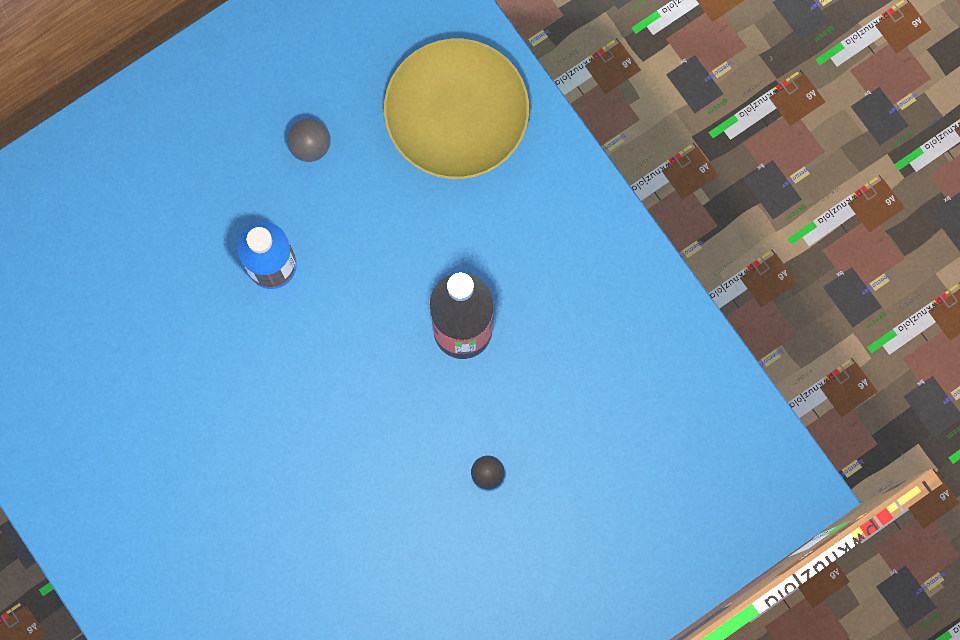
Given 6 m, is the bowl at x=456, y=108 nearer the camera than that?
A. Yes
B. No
A. Yes
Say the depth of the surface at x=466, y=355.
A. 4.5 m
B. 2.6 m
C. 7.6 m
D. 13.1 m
B. 2.6 m
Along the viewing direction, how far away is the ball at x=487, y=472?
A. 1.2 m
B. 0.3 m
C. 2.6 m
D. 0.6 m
C. 2.6 m
